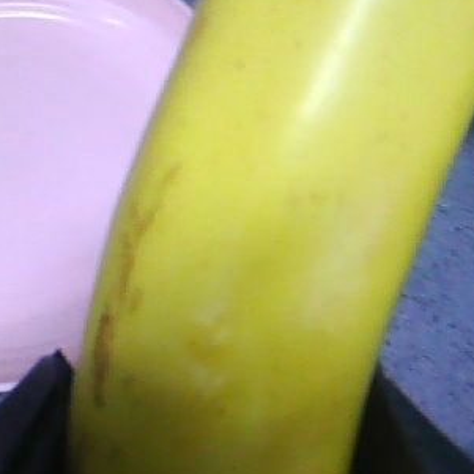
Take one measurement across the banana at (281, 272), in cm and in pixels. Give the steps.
Physical span ≈ 3.6 cm
Endpoints: (115, 219), (393, 309)
Span in pixels = √((393 - 115)² + (309 - 219)²) = 292 px
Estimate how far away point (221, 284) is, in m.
0.09
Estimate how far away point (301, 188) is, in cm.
8.6
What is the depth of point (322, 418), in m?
0.09
